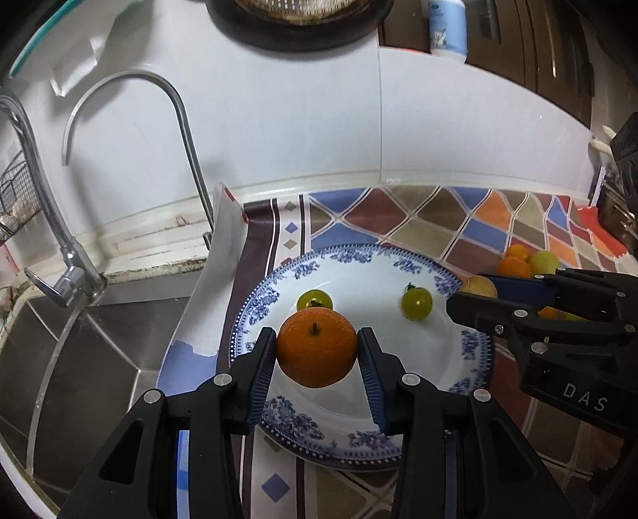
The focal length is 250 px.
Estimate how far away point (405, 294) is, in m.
0.20
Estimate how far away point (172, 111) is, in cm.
23.3
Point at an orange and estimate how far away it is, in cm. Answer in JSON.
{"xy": [318, 346], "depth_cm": 9.8}
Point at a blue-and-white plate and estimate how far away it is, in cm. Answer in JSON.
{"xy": [326, 426], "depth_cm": 13.5}
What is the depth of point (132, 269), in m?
0.31
